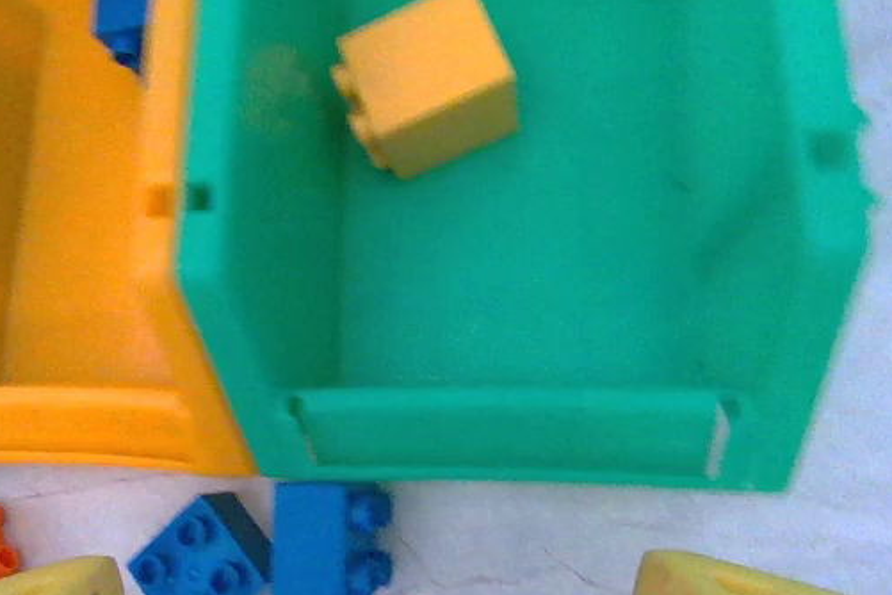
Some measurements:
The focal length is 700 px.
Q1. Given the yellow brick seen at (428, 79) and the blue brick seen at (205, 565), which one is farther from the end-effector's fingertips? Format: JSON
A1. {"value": "yellow brick"}

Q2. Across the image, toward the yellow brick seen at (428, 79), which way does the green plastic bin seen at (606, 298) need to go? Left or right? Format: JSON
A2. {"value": "left"}

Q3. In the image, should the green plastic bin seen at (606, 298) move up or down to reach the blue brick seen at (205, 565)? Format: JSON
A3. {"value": "down"}

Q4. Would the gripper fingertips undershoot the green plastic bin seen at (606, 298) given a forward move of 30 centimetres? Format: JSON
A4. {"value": false}

